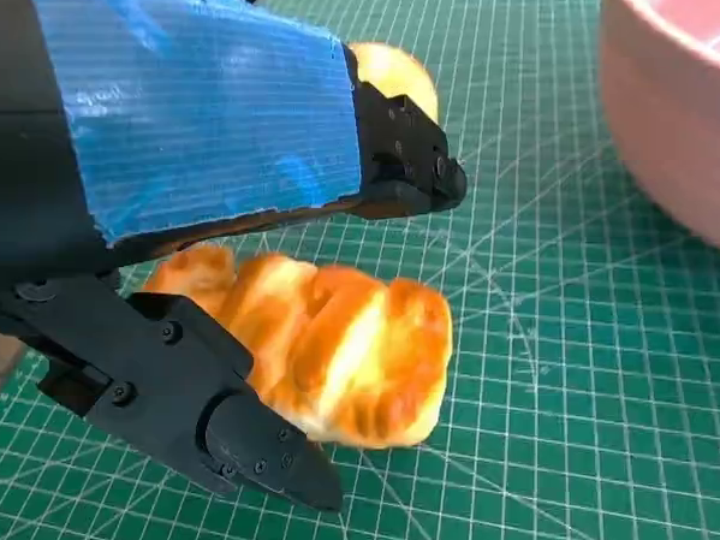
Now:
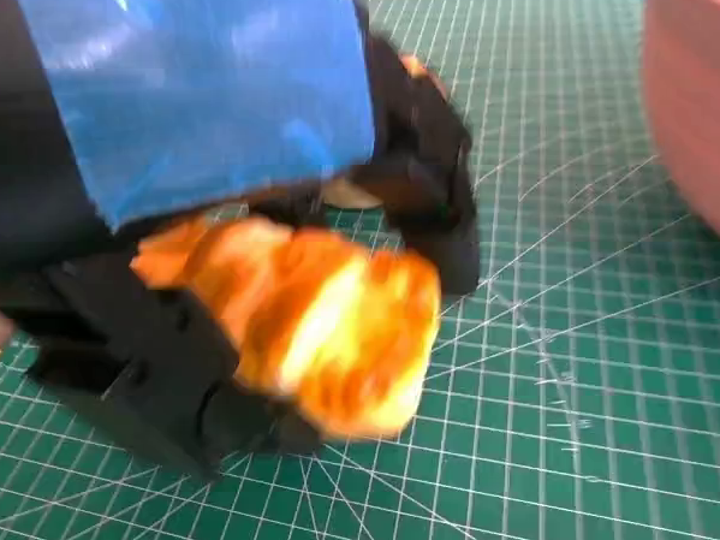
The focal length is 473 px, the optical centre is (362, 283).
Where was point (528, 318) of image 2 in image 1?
[501, 283]
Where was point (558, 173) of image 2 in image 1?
[531, 154]
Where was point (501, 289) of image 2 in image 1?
[478, 259]
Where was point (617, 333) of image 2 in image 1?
[576, 295]
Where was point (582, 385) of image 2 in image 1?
[544, 339]
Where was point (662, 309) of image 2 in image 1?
[615, 274]
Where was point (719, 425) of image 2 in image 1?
[654, 368]
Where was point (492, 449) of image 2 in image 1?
[468, 392]
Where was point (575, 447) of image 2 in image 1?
[536, 389]
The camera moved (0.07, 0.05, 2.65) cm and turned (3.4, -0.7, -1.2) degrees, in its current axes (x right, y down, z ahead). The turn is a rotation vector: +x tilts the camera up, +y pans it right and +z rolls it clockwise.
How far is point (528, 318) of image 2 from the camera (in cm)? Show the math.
In image 1: (501, 283)
Lens distortion: small
With the camera's turn undone = (501, 283) rotated by (-3.4, 0.7, 1.2) degrees = (507, 314)
Parallax in x = 507 - 528 = -21 px
Pixels from centre = 507 - 362 = 145 px
Depth = (focal length * move right - pixels from centre * move ahead) / parallax = (473 * 0.07 - 145 * 2.65) / (-21) = (33.11 - 384.25) / (-21) = -351.14 / (-21) = 16.7 cm
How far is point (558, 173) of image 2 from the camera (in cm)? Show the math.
In image 1: (531, 154)
Lens distortion: small
With the camera's turn undone = (531, 154) rotated by (-3.4, 0.7, 1.2) degrees = (537, 187)
Parallax in x = 537 - 558 = -21 px
Pixels from centre = 537 - 362 = 175 px
Depth = (focal length * move right - pixels from centre * move ahead) / parallax = (473 * 0.07 - 175 * 2.65) / (-21) = (33.11 - 463.75) / (-21) = -430.64 / (-21) = 20.5 cm
